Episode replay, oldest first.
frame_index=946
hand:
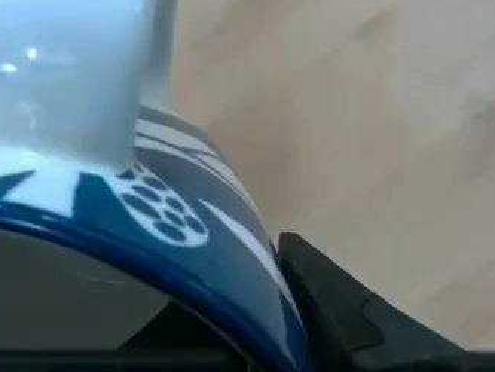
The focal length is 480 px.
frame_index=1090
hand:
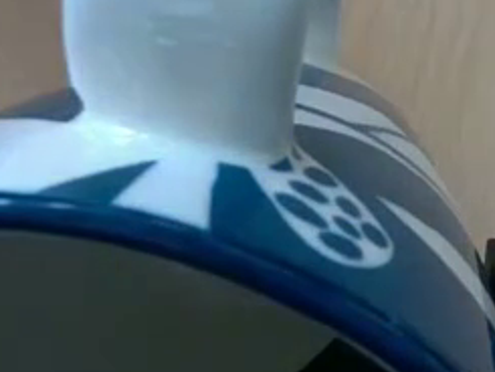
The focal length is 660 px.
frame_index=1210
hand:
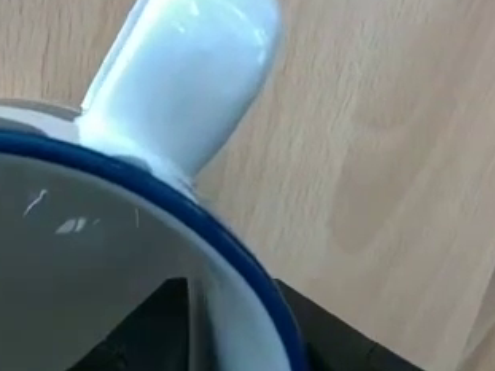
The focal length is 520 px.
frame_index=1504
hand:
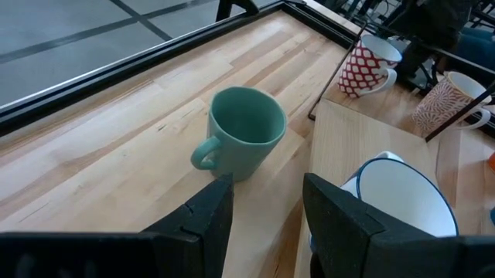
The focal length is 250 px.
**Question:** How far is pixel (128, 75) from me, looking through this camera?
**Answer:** 15.6 inches.

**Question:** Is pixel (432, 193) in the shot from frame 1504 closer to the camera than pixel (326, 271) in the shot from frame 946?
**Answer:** No.

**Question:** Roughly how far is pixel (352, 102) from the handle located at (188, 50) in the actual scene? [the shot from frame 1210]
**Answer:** 3.9 inches.

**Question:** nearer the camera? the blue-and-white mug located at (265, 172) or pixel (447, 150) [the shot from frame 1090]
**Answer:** The blue-and-white mug located at (265, 172).

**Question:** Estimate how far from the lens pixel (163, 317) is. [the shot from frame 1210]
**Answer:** 3.2 inches.

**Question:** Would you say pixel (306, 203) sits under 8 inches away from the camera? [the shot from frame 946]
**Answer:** Yes.

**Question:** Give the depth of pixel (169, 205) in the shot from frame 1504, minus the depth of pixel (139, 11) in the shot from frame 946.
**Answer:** 8.9 inches.

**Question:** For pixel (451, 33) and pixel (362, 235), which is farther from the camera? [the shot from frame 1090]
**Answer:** Pixel (451, 33).

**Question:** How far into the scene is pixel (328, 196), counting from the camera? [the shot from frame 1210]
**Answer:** 7.0 inches.

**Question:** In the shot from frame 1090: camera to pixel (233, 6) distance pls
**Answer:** 2.7 inches.

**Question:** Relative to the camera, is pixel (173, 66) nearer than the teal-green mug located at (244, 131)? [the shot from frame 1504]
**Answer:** No.

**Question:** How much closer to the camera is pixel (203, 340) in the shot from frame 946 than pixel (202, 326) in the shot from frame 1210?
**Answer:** 1.5 inches.

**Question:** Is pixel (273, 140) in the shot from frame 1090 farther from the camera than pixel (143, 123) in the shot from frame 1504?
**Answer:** No.

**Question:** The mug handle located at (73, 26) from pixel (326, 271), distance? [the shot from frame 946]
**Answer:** 2.2 inches.

